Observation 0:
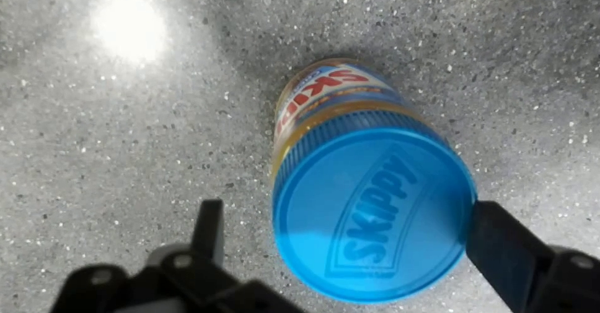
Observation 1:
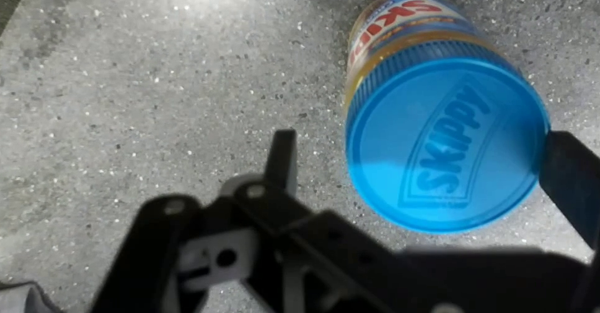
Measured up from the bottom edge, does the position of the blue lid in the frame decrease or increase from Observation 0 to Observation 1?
increase
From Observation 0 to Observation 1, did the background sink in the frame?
no
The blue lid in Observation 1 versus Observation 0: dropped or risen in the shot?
risen
